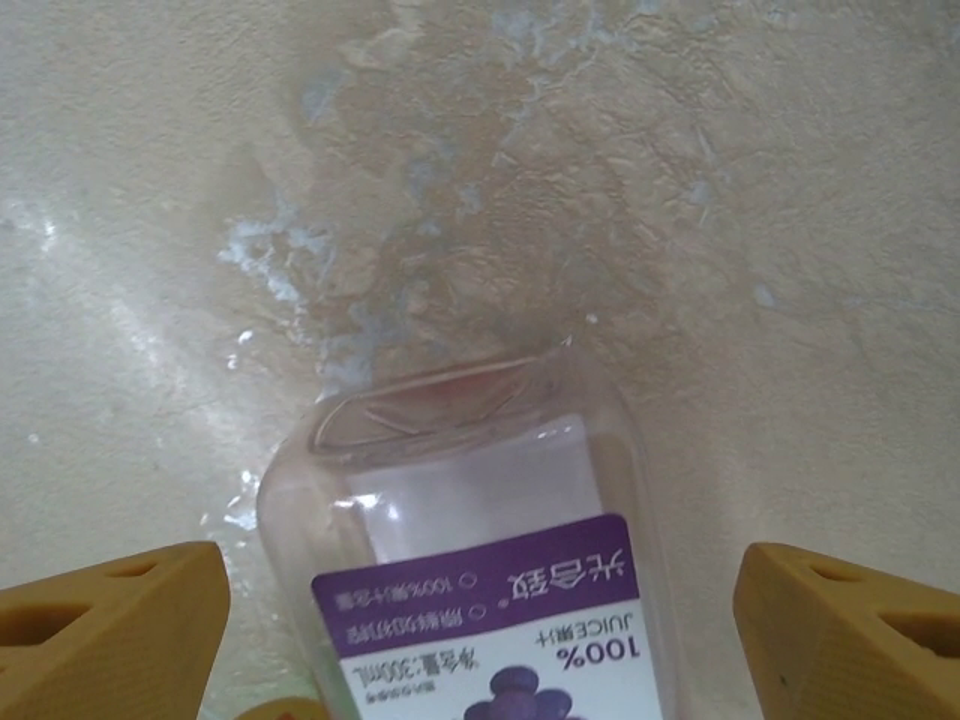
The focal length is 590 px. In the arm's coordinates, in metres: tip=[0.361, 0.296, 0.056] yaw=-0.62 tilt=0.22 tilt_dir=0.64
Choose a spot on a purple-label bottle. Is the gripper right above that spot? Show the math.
Purple-label bottle: at (480, 540)
Going straight down, the gripper lands at: (480, 569)
Gap right in the picture ≈ 0.000 m
Gap up in the picture ≈ 0.005 m
Picture right, in the arm's axes = (cos(yaw), sin(yaw)) = (cos(-0.62), sin(-0.62)) = (0.814, -0.581)
Picture up, in the arm's axes = (-sin(yaw), cos(yaw)) = (0.581, 0.814)
Move = gap right * picture right + gap up * picture up = 0.000 * (0.814, -0.581) + 0.005 * (0.581, 0.814) = (0.003, 0.004) m
New position = tip + move = (0.361, 0.296) + (0.003, 0.004) = (0.364, 0.300) m
Length of the move = sqrt(0.003^2 + 0.004^2) = 0.005 m
Lined up (within 0.02 m)? 0.005 < 0.02, so yes
